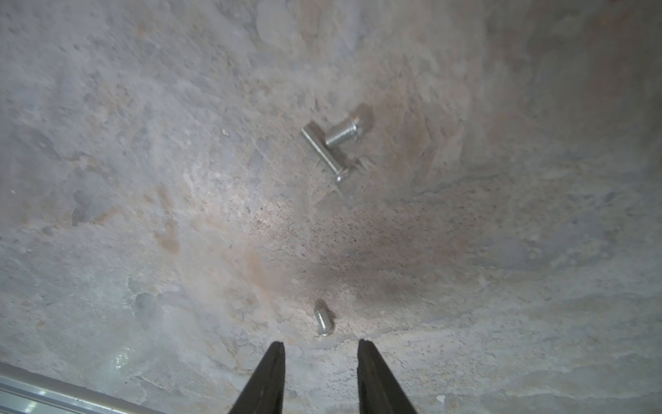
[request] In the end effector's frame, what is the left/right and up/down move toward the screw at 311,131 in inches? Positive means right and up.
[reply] (-0.2, 3.0)
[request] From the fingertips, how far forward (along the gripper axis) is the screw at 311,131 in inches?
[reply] 1.0
